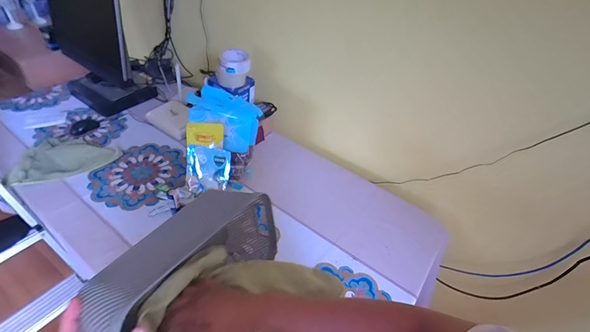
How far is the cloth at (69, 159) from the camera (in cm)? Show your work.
Edge pixels: (5, 176), (121, 153)
Real size: about 35.5 cm
Size in pixels = sqrt((121 - 5)^2 + (176 - 153)^2) = 118 px
Focal length: about 310 px
Depth = focal length * real size / size in pixels = 310 * 35.5 / 118 = 93.3 cm
